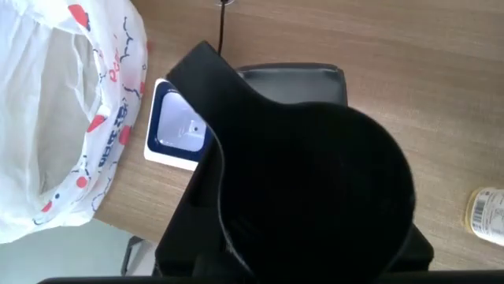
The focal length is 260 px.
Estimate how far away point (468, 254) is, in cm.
28.4
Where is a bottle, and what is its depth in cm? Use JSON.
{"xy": [487, 213], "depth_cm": 26.6}
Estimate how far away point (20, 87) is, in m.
0.384
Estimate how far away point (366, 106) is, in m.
0.327
